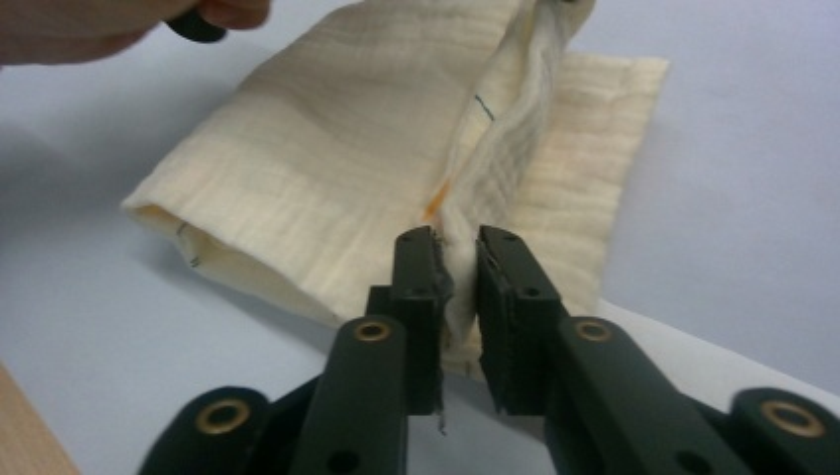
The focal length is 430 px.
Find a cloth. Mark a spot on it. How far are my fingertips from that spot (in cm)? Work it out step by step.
Where the fingertips would meet: pixel (453, 262), depth ≈ 11.2 cm
Cloth: pixel (347, 149), depth ≈ 16.6 cm
Ahead = object depth − fingertip depth = 16.6 − 11.2 = 5.4 cm
Right of the fingertips ≈ -3.6 cm
Down from the fingertips ≈ -4.0 cm
Straight-line distance = √(ahead² + right² + down²) = √(5.4² + (-3.6)² + (-4.0)²) = 7.6 cm
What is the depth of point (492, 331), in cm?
8.1
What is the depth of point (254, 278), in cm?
13.5
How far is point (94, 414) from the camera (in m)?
0.130
